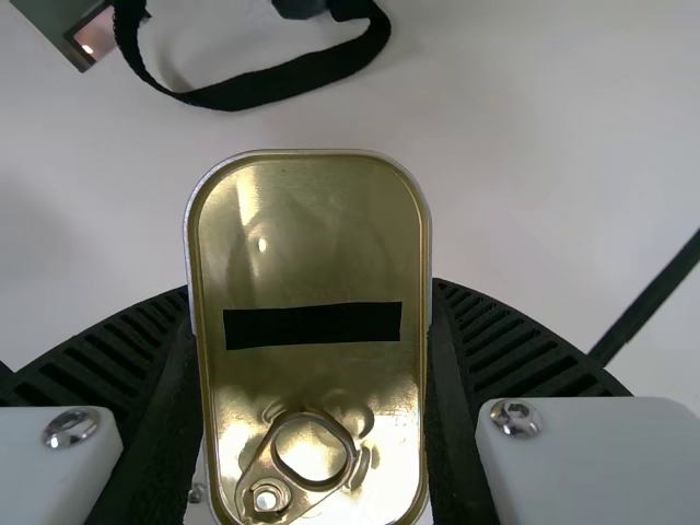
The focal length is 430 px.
The distance from the camera to point (649, 50) is 33.0 cm.
The distance from the camera to point (319, 424) is 9.8 cm.
The distance from the camera to point (547, 197) is 31.6 cm.
The distance from the camera to point (317, 21) is 29.3 cm.
The distance from the camera to point (469, 121) is 30.8 cm.
The distance from the camera to point (111, 388) is 7.5 cm.
The distance from point (649, 50) to point (113, 193) is 40.5 cm.
